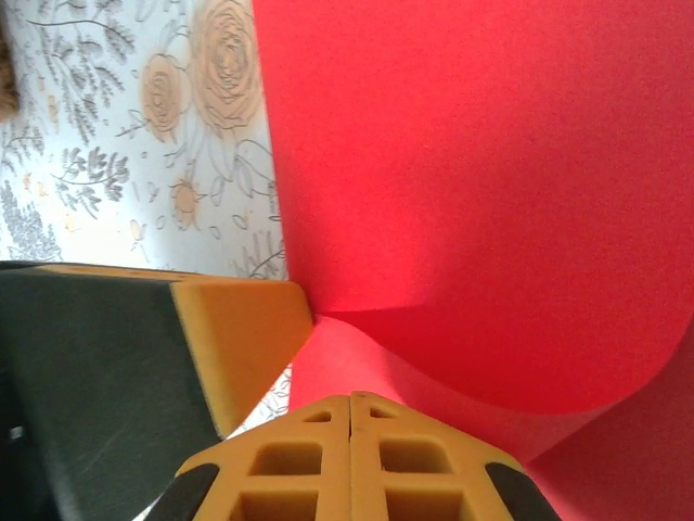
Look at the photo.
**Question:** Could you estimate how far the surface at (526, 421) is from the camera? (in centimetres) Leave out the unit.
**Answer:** 8.3

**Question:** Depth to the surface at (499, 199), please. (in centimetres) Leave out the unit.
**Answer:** 7.9

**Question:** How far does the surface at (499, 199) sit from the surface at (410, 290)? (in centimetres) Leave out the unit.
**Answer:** 2.9

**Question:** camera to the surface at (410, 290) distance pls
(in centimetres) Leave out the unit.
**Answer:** 9.6

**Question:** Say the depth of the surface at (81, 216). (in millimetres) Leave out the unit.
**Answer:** 232

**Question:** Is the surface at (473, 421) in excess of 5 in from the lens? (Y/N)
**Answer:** N.

